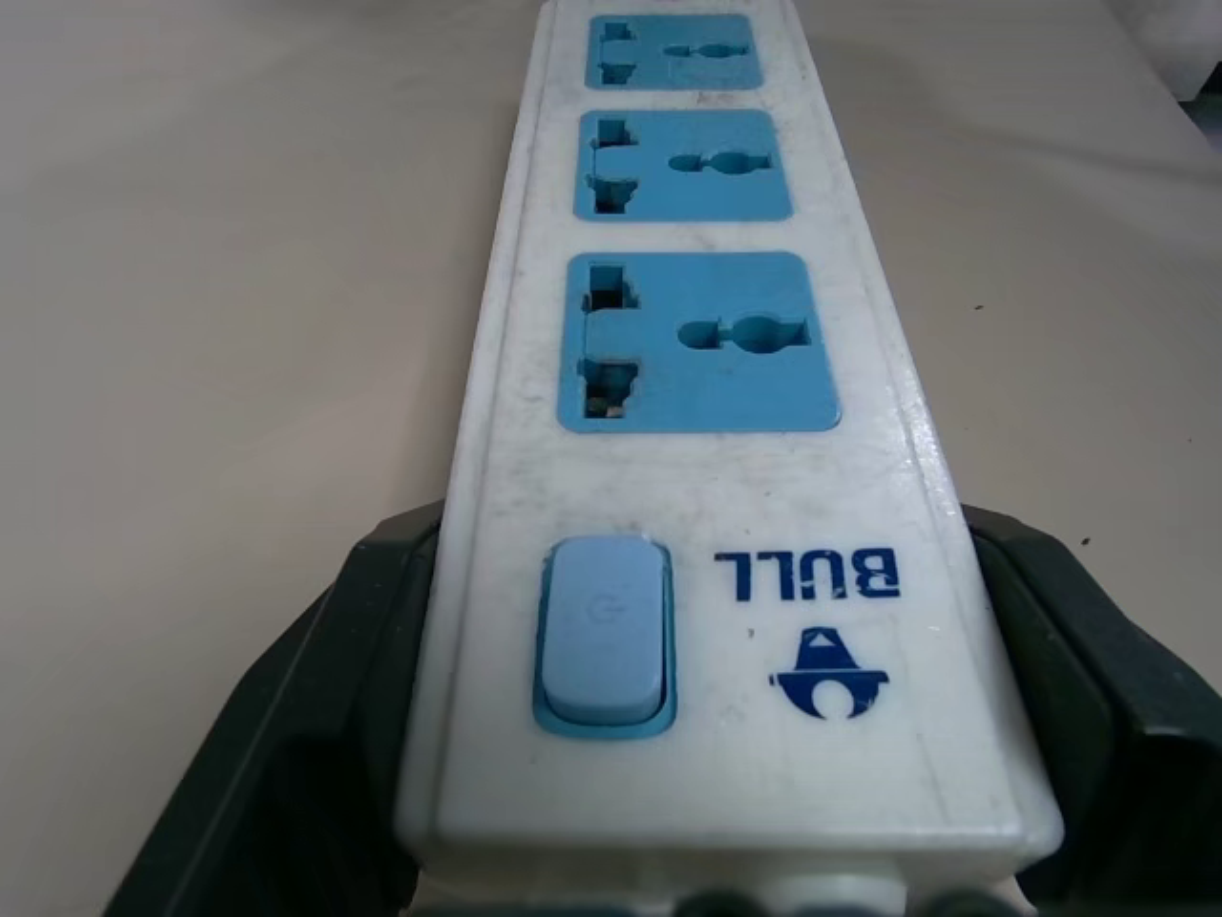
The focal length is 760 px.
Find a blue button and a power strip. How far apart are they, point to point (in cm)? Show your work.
Blue button: pixel (604, 612), depth ≈ 6.8 cm
Power strip: pixel (715, 667), depth ≈ 6.7 cm
Gap in the image plane ≈ 1.1 cm
Depth gap = 6.8 − 6.7 = 0.1 cm
Straight-line distance = √(gap in the image plane² + depth gap²) = √(1.1² + 0.1²) = 1.1 cm
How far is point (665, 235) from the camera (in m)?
0.107
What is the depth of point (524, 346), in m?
0.094
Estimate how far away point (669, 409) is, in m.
0.086
